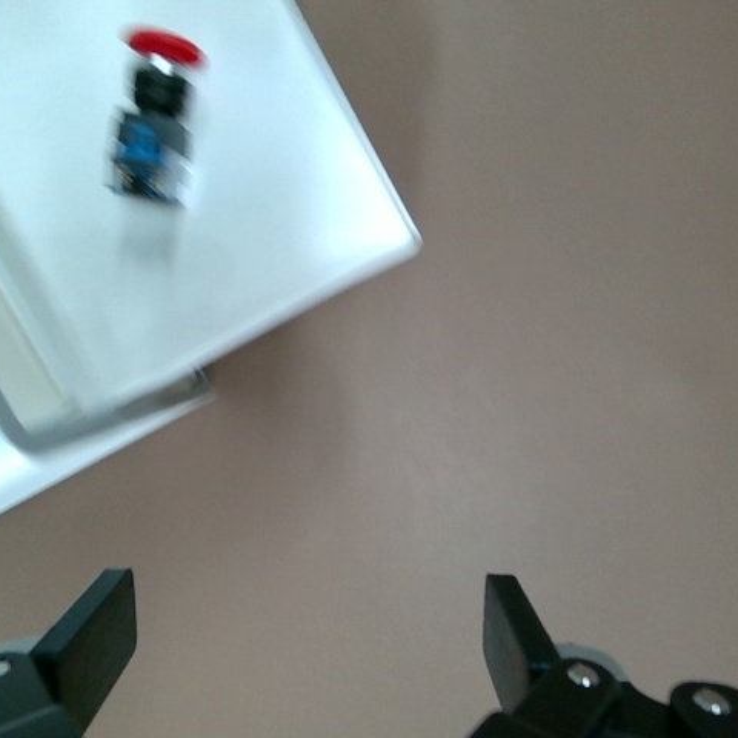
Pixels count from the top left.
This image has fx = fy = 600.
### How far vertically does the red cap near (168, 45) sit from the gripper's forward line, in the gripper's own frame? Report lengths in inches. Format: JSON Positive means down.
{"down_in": -8.6}

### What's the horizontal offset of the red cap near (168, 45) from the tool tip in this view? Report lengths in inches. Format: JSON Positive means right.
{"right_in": -3.5}

